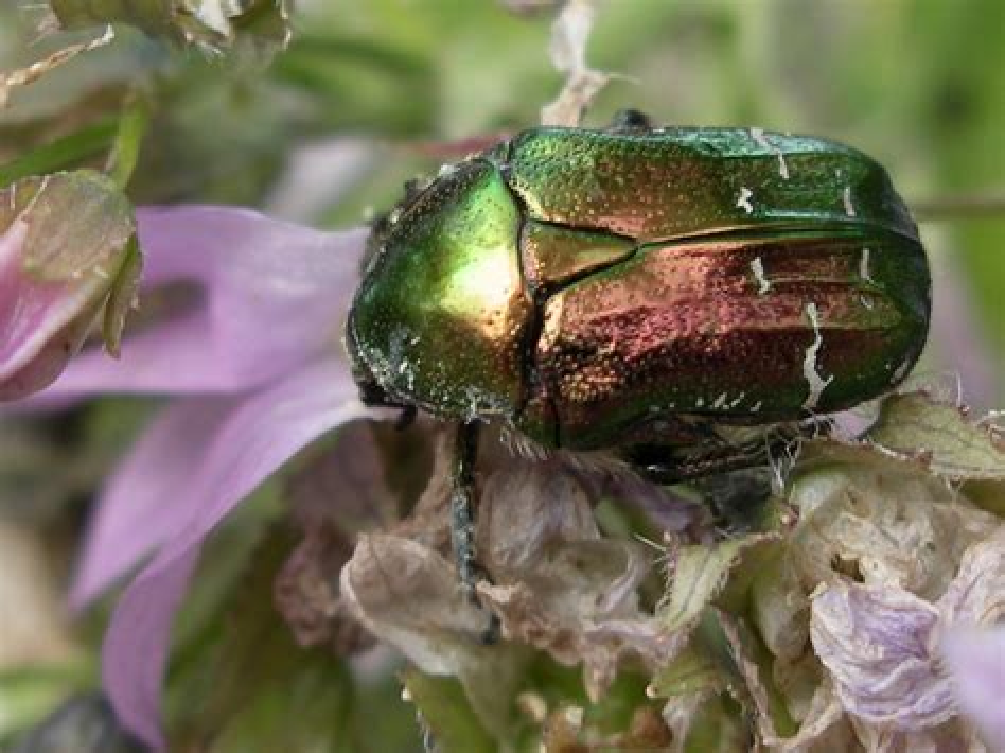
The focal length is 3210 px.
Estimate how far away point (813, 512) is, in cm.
9.4
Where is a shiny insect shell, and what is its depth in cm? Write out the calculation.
Pixel: (643, 285)
Opposite edges: (355, 306), (927, 268)
Size in the image = sqrt((927 - 355)^2 + (306 - 268)^2) = 573 px
Real size: about 1.8 cm
Depth = focal length * real size / size in the image = 3210 * 1.8 / 573 = 10.1 cm
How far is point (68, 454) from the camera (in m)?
0.135
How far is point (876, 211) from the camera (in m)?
0.099
